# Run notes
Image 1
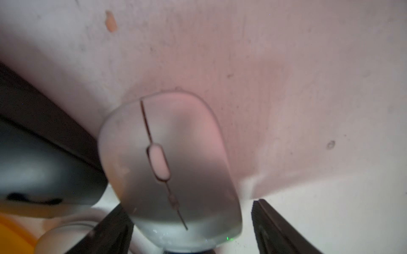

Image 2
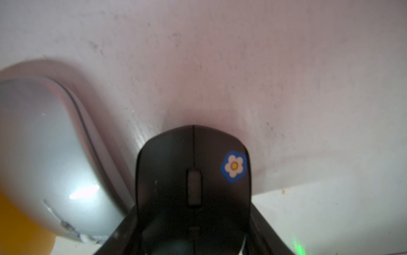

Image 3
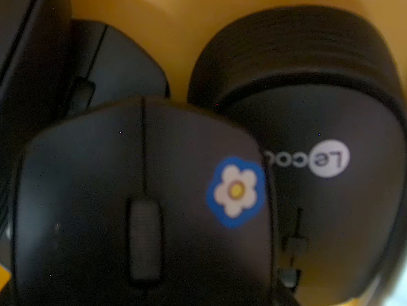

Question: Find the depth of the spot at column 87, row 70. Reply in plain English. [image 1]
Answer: Roughly 2.5 inches.

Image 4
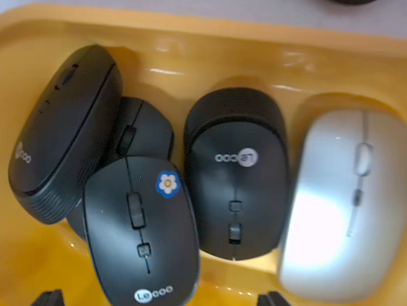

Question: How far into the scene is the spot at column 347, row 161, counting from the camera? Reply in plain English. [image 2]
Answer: Roughly 3.7 inches.

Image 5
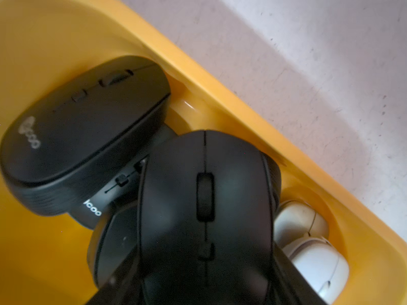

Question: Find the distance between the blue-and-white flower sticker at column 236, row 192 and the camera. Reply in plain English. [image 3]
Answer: I'd say 2.9 inches.

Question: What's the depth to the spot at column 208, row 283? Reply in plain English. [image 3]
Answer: 2.9 inches from the camera.

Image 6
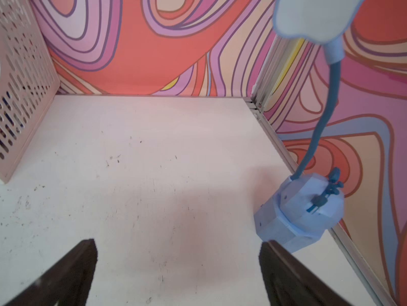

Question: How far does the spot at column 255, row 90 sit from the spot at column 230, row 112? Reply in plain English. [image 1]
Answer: Looks like 0.6 inches.

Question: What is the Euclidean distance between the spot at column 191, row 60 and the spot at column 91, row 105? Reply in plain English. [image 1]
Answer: Straight line: 2.1 inches.

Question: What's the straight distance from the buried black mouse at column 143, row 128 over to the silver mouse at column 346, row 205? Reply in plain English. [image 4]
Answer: Best guess: 4.6 inches.

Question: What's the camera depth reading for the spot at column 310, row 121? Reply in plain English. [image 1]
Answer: 3.1 inches.

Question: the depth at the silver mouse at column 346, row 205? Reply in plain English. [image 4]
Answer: Maybe 6.2 inches.

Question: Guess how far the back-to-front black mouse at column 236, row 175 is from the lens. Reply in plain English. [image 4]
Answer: That's 6.0 inches.

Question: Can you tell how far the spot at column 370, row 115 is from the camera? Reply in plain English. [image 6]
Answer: Its depth is about 11.2 inches.

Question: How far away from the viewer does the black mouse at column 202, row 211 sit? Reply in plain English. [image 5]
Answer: The black mouse at column 202, row 211 sits about 2.9 inches away.

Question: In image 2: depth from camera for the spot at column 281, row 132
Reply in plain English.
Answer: The camera is 3.3 inches from the spot at column 281, row 132.

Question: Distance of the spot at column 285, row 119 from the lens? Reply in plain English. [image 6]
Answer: It's roughly 17.5 inches from the lens.

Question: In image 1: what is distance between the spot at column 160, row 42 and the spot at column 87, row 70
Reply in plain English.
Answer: It's about 1.4 inches.

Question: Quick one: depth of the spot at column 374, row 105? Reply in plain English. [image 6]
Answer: It's roughly 11.1 inches from the lens.

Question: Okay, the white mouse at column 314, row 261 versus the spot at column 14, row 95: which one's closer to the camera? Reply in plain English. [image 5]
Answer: Looks like the spot at column 14, row 95.

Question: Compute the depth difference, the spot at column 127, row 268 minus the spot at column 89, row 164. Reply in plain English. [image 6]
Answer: Roughly -2.7 inches.

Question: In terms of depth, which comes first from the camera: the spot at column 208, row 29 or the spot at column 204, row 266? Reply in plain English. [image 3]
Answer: The spot at column 204, row 266 is nearer the lens.

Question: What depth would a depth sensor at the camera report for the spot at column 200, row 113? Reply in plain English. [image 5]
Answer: I'd estimate 5.0 inches.

